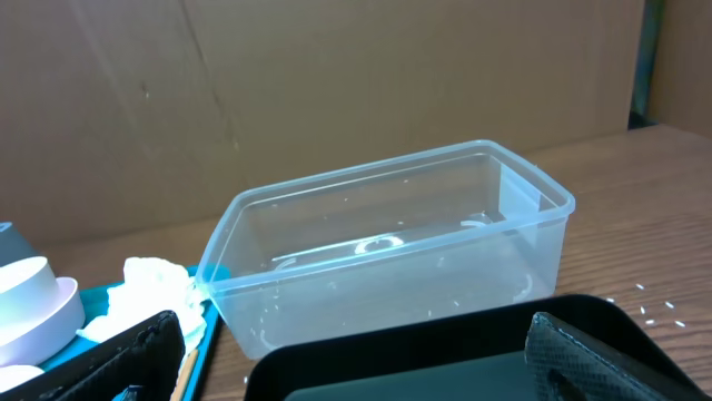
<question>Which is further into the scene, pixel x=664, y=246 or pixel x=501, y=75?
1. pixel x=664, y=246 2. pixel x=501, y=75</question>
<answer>2</answer>
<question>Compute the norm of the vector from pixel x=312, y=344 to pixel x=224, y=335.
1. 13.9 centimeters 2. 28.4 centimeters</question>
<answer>1</answer>
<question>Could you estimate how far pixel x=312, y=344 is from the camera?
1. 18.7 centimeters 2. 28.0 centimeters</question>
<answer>2</answer>
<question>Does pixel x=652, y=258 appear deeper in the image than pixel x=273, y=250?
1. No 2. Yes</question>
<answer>1</answer>
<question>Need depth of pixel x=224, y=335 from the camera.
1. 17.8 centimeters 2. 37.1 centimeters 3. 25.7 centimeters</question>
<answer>2</answer>
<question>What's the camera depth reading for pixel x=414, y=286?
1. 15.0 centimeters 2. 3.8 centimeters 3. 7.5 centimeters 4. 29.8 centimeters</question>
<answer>4</answer>
